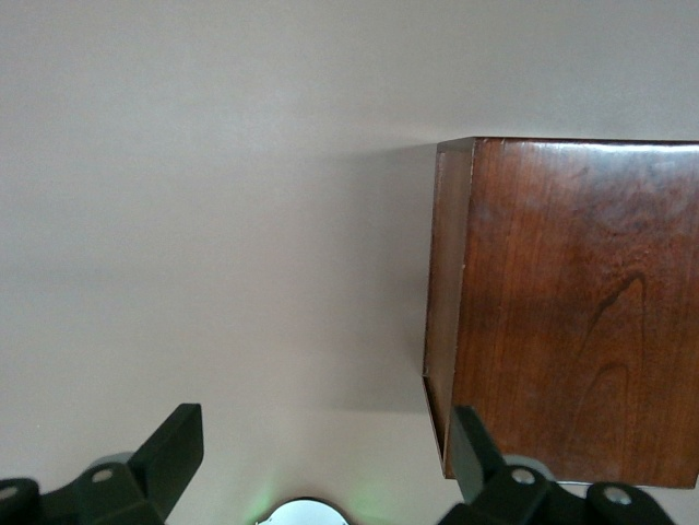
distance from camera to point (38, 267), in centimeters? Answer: 64 centimetres
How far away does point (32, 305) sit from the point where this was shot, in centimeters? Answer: 65 centimetres
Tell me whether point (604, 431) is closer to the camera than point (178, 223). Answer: Yes
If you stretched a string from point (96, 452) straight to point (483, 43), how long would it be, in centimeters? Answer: 86 centimetres
